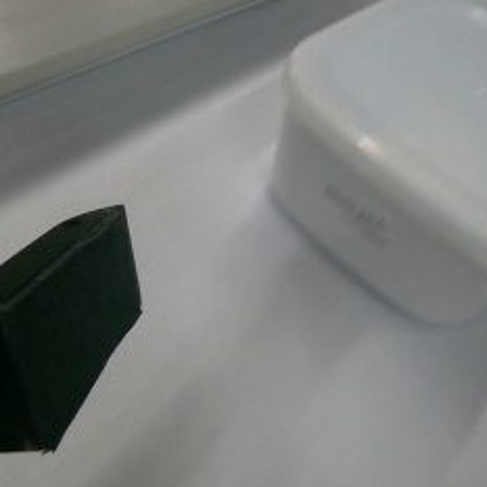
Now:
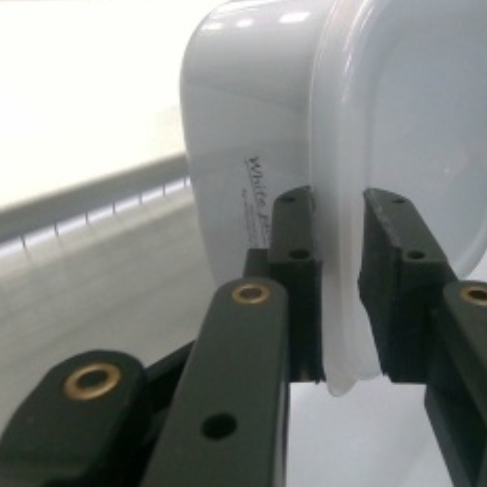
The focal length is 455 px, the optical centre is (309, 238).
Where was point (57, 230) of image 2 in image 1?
out of view
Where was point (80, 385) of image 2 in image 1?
on the gripper
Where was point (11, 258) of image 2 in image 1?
out of view
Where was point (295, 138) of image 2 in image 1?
moved
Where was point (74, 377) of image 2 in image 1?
on the gripper
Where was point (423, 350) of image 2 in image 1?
on the gripper
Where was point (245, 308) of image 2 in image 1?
on the gripper
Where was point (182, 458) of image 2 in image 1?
on the gripper
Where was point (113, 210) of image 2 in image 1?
out of view
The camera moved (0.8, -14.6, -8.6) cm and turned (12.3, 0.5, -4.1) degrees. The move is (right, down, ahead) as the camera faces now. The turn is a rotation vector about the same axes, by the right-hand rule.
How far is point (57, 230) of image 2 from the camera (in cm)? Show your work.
Match in image 1: out of view, so can't triangulate
Depth ≈ 36.8 cm
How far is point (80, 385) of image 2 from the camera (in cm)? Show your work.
Match in image 1: it moves with the camera, so can't triangulate
Depth ≈ 5.9 cm
